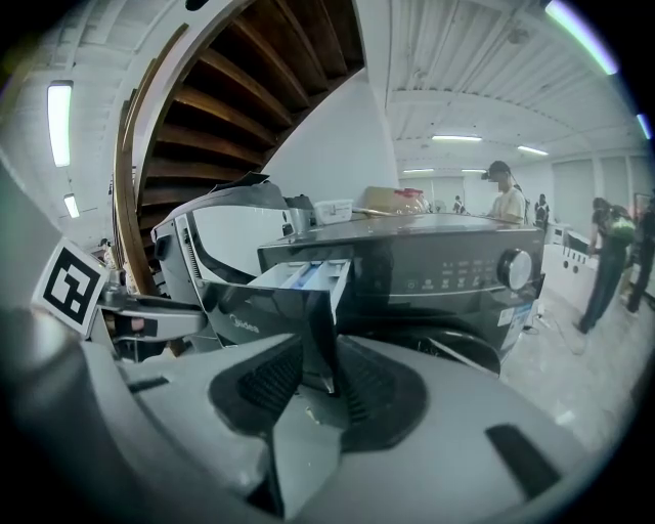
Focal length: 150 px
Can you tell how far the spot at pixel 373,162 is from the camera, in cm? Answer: ~142.4 cm.
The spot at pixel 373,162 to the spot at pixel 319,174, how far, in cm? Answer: ~58.5 cm.
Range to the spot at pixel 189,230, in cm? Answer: ~47.9 cm.
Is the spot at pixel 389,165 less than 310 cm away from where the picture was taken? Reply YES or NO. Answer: YES.
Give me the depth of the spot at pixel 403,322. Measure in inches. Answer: ~9.1 in.
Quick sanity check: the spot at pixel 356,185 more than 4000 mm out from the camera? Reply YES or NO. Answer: NO.
